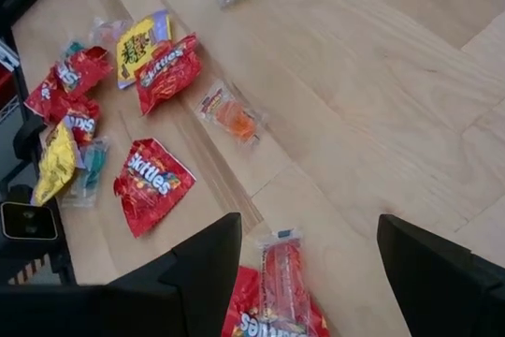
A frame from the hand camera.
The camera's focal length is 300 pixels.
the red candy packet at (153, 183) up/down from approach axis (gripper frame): down 49mm
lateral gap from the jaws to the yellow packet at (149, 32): left 161mm
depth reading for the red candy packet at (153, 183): 268mm
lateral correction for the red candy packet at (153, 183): left 125mm
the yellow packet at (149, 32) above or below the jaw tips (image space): above
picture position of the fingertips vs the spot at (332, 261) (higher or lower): higher
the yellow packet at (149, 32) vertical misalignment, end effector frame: up 83mm
